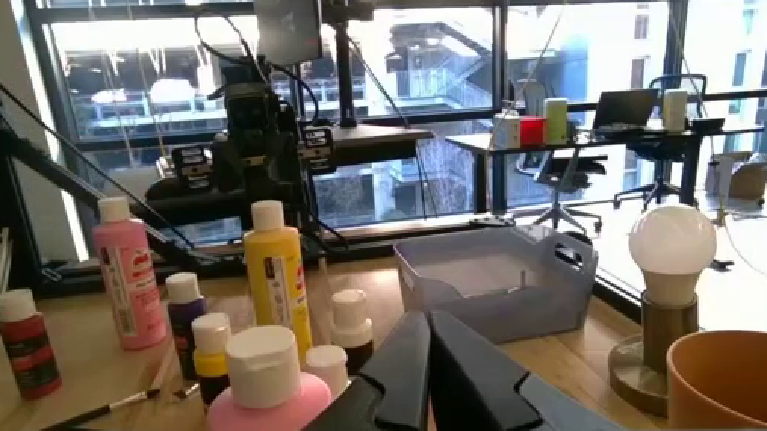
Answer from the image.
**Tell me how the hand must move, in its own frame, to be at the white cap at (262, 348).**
Left 5.9 centimeters, then down 4.5 centimeters, then forward 6.4 centimeters.

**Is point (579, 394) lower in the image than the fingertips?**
Yes.

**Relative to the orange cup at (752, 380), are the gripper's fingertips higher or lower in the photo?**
Higher.

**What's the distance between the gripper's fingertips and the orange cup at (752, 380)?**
23.2 centimeters.

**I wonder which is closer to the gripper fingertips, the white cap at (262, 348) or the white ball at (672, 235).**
The white cap.

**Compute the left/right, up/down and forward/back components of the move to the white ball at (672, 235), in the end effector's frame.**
Right 19.4 centimeters, then down 6.1 centimeters, then forward 24.2 centimeters.

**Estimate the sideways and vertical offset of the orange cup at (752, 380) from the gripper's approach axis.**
Right 17.6 centimeters, then down 9.7 centimeters.

